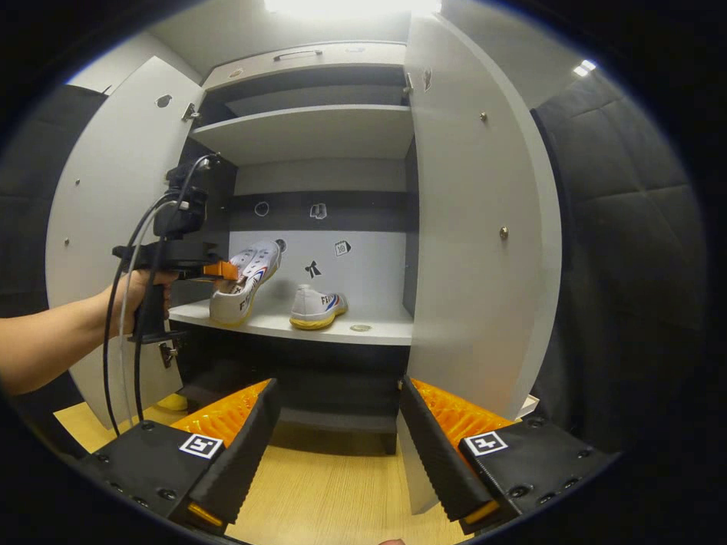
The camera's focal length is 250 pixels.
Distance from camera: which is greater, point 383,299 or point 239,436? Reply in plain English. I think point 383,299.
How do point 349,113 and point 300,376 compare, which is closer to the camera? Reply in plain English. Looks like point 349,113.
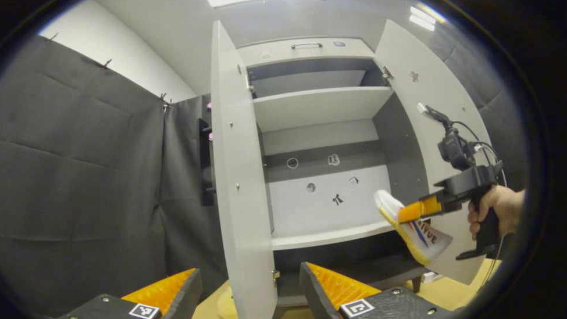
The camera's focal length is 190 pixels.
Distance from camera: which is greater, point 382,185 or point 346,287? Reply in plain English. I think point 382,185.
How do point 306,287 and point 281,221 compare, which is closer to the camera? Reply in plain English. Looks like point 306,287.
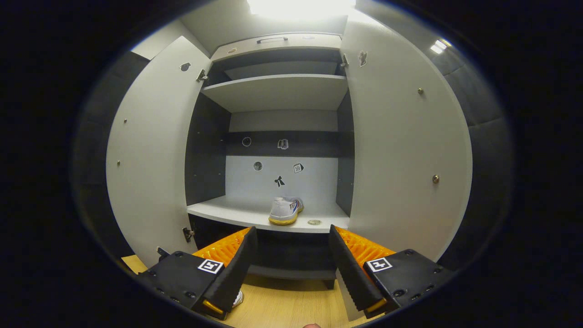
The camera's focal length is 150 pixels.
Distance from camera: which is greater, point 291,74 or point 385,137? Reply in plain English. I think point 291,74.
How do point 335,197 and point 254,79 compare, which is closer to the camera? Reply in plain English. Looks like point 254,79.
